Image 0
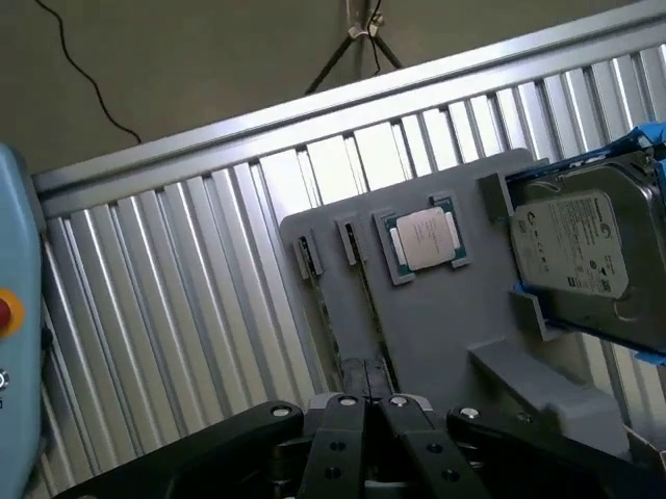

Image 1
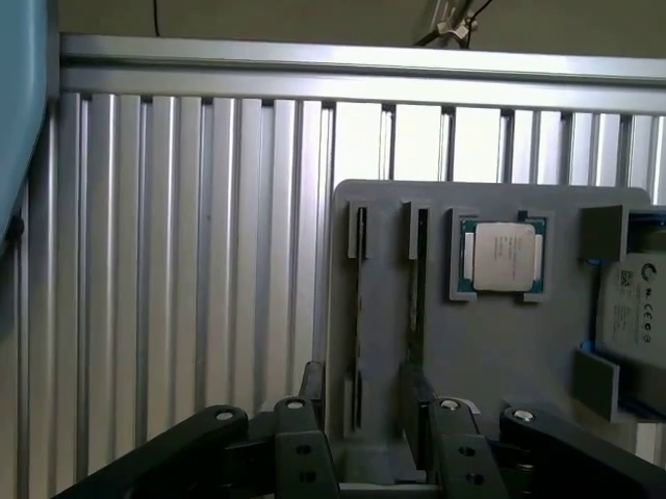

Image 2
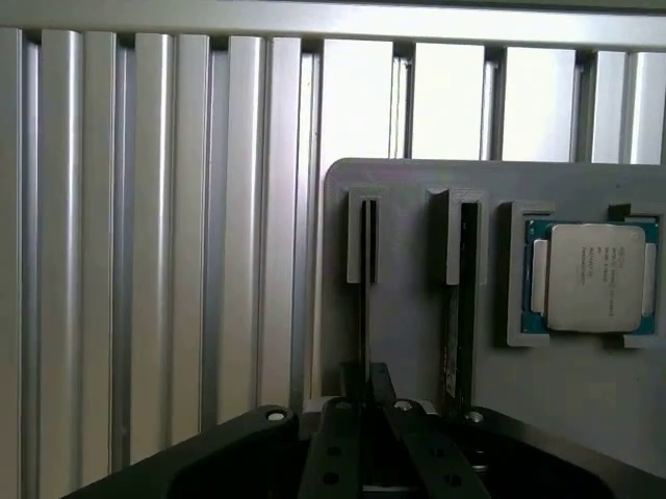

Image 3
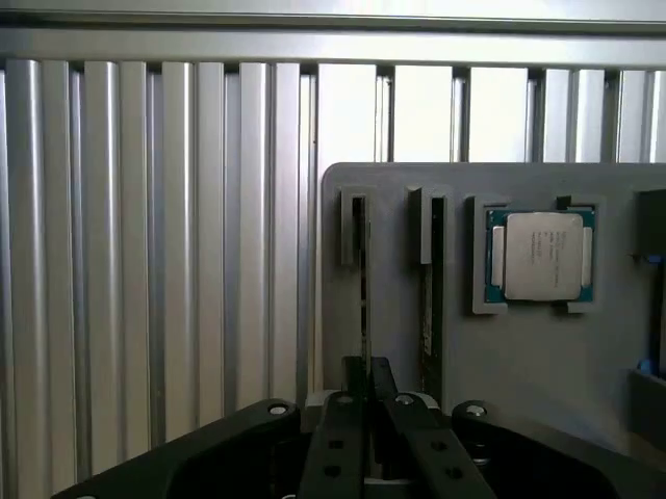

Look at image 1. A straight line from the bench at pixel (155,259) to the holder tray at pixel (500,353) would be 23.6 centimeters long.
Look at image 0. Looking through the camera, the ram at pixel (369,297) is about 31.4 centimeters away.
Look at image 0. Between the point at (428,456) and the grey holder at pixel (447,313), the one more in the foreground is the point at (428,456).
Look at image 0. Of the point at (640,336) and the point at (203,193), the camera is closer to the point at (640,336).
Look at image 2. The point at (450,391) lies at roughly 16.1 centimeters from the camera.
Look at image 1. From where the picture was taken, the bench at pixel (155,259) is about 27.2 centimeters away.
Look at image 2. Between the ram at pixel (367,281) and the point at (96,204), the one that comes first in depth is the ram at pixel (367,281).
